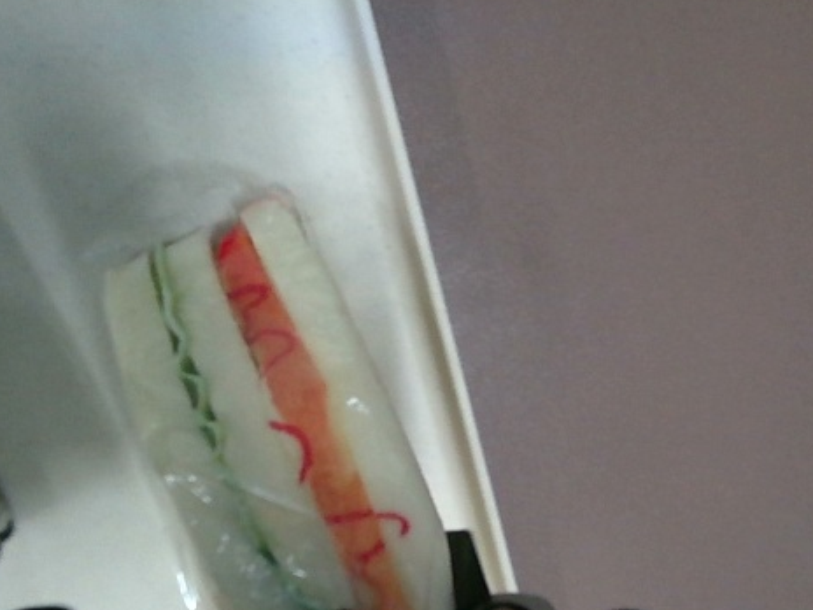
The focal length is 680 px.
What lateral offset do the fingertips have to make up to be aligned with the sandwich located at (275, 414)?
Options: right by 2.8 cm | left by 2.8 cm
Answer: left by 2.8 cm
